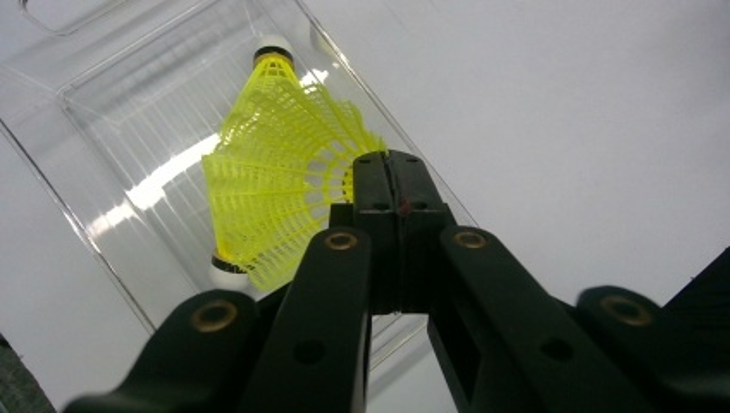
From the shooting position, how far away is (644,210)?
0.918 ft

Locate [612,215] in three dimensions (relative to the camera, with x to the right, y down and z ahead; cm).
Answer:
(18.4, 0.7, 27.7)

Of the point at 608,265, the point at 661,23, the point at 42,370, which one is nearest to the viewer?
the point at 42,370

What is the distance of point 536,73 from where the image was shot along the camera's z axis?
0.28 meters

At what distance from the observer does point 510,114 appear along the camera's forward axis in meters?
0.28

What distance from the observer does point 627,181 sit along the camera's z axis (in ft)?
0.92

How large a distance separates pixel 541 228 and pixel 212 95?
253 millimetres

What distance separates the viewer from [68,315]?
237mm

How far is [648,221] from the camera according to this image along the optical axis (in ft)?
0.92

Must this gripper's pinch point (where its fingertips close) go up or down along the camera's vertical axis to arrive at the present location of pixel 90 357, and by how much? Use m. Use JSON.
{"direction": "down", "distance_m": 0.100}

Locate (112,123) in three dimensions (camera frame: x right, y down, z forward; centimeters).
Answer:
(-17.2, -5.7, 25.3)

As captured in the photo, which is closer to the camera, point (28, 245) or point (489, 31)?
point (28, 245)

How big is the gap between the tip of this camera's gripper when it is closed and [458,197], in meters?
0.17

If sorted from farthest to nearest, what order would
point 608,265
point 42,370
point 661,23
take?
point 661,23, point 608,265, point 42,370

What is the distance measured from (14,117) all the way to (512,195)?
0.34 meters

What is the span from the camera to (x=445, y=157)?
10.66 inches

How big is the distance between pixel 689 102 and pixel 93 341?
46.4 centimetres

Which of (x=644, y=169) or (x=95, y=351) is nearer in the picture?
(x=95, y=351)

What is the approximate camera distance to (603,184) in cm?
27.9

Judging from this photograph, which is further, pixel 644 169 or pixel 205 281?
pixel 644 169

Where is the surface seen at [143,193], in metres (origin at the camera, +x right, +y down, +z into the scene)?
(-0.149, -0.009, 0.250)

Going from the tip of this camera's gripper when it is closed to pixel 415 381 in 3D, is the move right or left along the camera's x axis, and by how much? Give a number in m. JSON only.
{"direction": "right", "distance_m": 0.029}

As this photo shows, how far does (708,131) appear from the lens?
11.45 inches

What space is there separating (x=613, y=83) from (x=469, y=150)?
0.13 meters

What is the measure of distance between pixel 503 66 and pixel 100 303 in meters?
0.33

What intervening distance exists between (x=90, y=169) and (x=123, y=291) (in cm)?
8.5

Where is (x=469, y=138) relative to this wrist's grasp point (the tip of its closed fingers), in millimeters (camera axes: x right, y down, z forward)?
(71, -45, 166)
